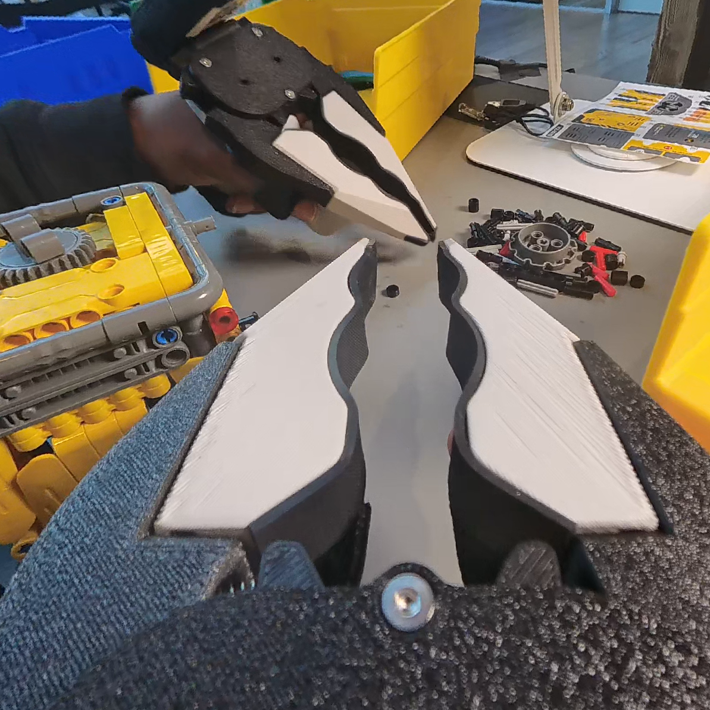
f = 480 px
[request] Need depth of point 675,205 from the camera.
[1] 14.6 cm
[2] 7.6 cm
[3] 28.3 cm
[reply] [3]
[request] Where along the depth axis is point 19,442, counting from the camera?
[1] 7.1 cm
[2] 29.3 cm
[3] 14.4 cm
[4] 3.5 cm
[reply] [3]
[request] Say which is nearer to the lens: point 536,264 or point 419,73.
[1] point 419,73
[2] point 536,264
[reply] [2]
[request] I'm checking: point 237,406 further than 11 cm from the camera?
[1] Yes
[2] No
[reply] [2]
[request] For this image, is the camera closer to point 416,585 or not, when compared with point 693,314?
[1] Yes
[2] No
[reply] [1]
